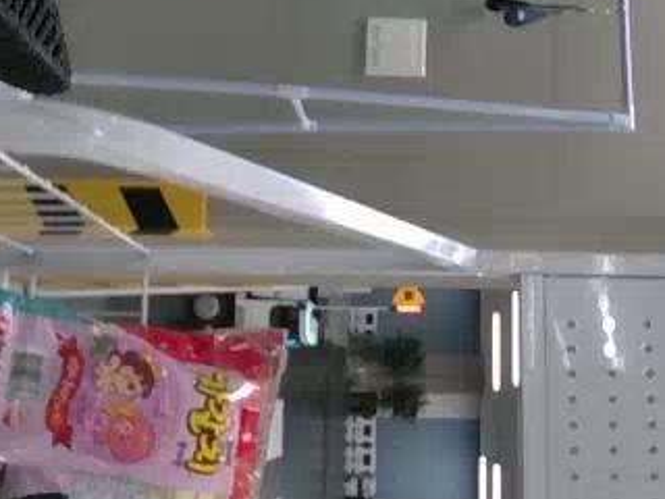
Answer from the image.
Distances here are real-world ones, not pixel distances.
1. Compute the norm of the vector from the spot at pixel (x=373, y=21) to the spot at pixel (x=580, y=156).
About 49 centimetres.
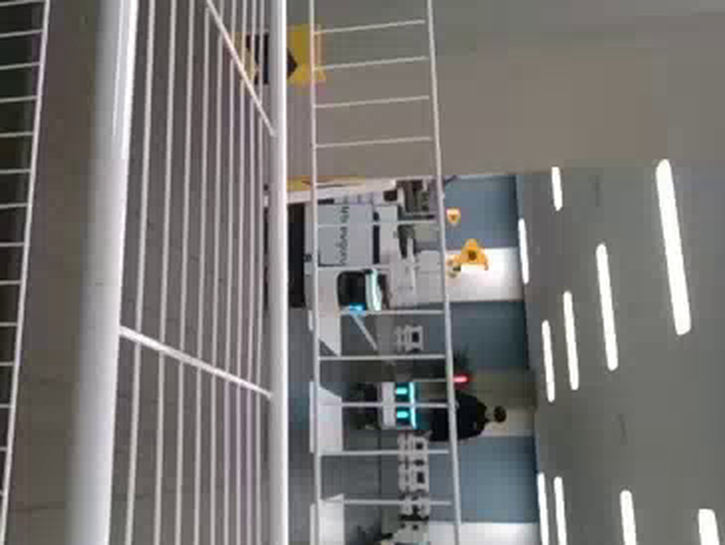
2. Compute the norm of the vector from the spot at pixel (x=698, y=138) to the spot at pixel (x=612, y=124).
About 26 centimetres.
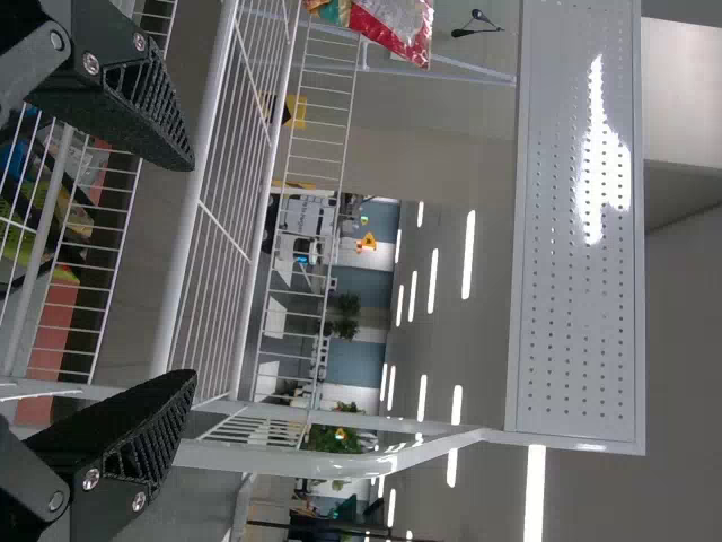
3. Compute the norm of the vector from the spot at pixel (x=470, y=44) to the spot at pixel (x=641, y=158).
About 138 centimetres.
